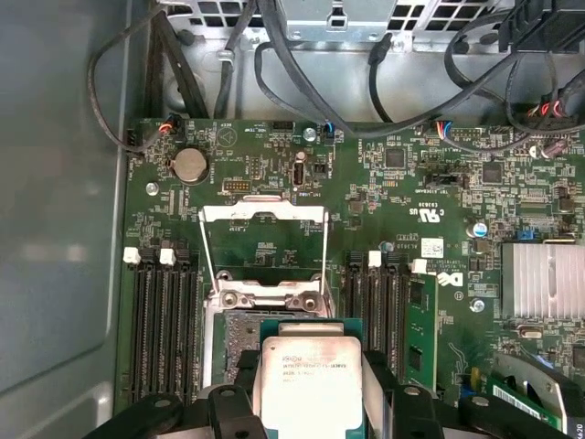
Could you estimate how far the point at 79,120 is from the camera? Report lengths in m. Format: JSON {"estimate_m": 0.18}
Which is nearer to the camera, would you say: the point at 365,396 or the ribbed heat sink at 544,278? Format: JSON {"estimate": "point at 365,396"}
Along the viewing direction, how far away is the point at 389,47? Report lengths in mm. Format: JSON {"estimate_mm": 229}
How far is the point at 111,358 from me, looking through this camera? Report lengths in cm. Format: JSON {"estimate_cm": 21}
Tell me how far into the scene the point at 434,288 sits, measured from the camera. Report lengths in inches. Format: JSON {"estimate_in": 7}
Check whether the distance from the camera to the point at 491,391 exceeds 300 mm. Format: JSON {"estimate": false}
